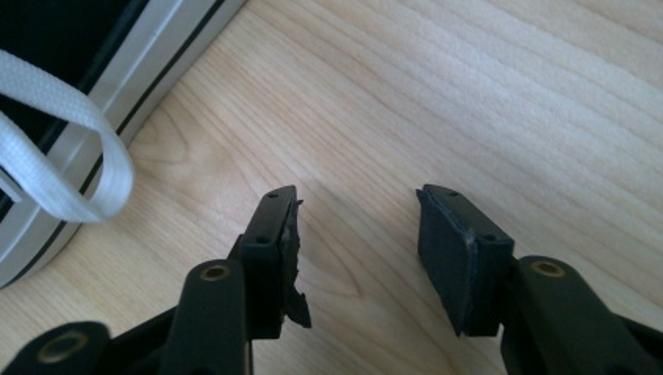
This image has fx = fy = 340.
Query: Estimate the camera's range to the surface at 71,119. (in cm) Roughly is fine.
Result: 8 centimetres
Query: What's the 3D distance the surface at 308,167 to the surface at 424,330 in cm? Roughly is fine.
Result: 7 centimetres
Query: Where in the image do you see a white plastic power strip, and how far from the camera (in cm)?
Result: white plastic power strip not found
